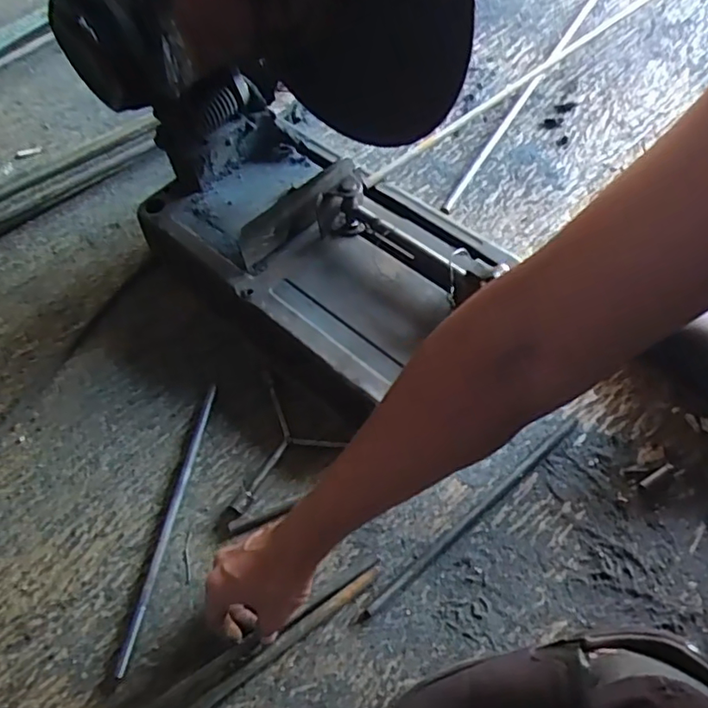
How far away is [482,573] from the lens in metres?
0.543

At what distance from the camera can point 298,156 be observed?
2.482 ft

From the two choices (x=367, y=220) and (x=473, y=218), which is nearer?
(x=367, y=220)

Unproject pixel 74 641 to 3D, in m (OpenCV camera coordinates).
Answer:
(-0.258, 0.265, 0.523)

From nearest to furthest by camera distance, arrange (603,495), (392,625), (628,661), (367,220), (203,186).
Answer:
(628,661)
(392,625)
(603,495)
(367,220)
(203,186)

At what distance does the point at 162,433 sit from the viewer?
62.9 cm

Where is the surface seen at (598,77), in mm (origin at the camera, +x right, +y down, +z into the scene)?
(400, -453, 925)

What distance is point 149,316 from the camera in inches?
28.09

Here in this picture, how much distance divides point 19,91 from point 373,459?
1.012 metres

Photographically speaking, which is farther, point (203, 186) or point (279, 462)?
point (203, 186)

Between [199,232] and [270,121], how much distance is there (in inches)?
7.01

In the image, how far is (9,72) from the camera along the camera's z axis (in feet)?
3.313

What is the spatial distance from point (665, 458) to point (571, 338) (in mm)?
383

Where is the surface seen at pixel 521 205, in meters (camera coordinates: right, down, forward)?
(0.234, -0.208, 0.790)

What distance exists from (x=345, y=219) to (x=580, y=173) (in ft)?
1.238

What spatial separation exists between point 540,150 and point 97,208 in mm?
659

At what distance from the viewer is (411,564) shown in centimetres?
54.4

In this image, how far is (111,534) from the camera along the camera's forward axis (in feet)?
1.881

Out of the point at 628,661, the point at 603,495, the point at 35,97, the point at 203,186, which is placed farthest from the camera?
the point at 35,97

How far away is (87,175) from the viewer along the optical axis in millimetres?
832

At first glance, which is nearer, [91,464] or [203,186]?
[91,464]

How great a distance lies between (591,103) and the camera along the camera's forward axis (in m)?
0.895

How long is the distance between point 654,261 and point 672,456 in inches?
16.68
